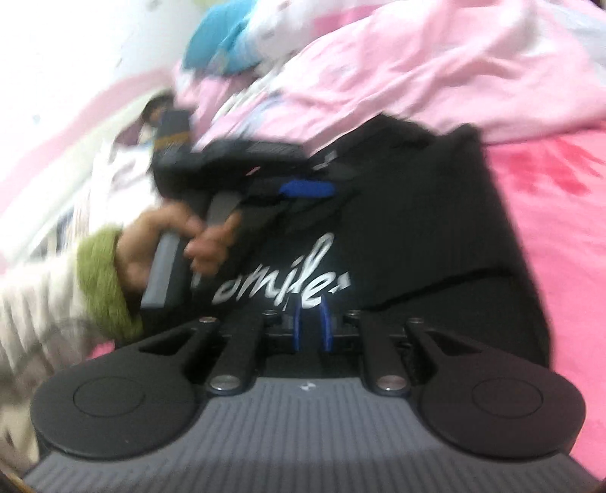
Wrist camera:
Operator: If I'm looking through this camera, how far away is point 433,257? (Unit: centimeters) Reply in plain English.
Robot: From where the picture was taken, point 433,257 is about 18.7 cm away.
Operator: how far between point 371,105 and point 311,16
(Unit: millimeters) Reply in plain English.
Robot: Point 371,105 and point 311,16 sit about 393 mm from each other.
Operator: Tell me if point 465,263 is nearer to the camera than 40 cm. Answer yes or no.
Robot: Yes.
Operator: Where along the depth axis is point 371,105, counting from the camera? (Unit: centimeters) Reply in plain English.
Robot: The range from the camera to point 371,105 is 34.9 cm.
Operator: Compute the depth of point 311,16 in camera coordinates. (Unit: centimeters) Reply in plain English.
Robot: The estimated depth of point 311,16 from the camera is 53.1 cm.
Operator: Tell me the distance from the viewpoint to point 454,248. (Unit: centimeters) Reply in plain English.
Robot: From where the picture was taken, point 454,248 is about 18.1 cm away.
